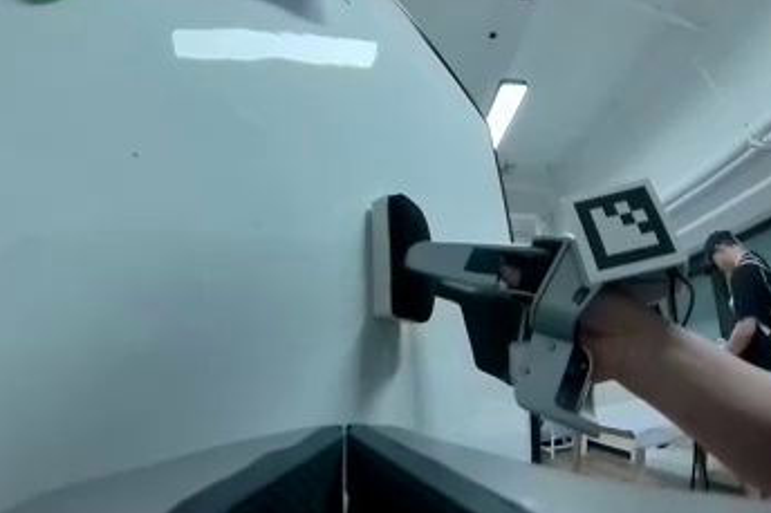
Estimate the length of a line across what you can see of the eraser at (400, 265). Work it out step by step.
Actual size ≈ 10.8 cm
Endpoints: (396, 196), (404, 321)
Size in pixels = √((404 - 396)² + (321 - 196)²) = 125 px
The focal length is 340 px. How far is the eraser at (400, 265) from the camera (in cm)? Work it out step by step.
Distance from the camera = focal length · actual size / size in pixels = 340 · 10.8 / 125 = 29.4 cm
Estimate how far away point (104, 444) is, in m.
0.121
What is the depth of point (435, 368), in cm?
34.3
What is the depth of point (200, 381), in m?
0.163
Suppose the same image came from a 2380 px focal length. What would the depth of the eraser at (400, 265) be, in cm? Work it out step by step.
Distance from the camera = focal length · actual size / size in pixels = 2380 · 10.8 / 125 = 205.6 cm
